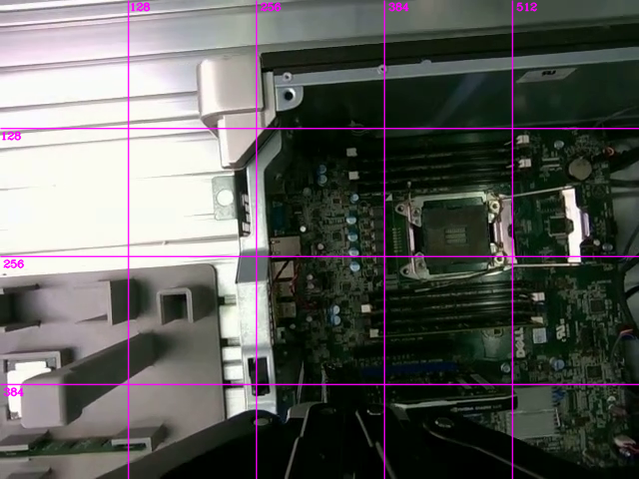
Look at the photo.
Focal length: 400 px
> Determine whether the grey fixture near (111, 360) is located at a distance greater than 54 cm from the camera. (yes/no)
no
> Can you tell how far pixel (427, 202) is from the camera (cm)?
35.0 cm
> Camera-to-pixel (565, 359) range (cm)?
34.8 cm
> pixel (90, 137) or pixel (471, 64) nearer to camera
pixel (471, 64)
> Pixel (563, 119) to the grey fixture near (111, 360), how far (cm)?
41.9 cm
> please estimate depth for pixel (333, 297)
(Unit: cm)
35.3 cm
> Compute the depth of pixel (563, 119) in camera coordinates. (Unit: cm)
33.8 cm
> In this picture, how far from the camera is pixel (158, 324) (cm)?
37.1 cm
